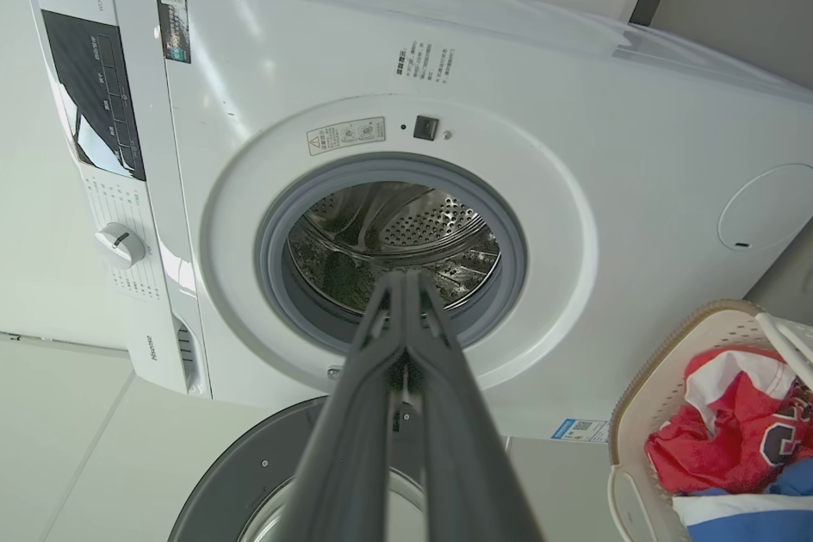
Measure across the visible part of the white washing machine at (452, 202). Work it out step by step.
Physical span: about 81.7 cm
Edge pixels: (77, 163), (791, 238)
Apparent span = sqrt((791 - 77)^2 + (238 - 163)^2) = 718 px
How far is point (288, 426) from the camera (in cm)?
60.6
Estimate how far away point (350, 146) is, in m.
0.441
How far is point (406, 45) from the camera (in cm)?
36.1
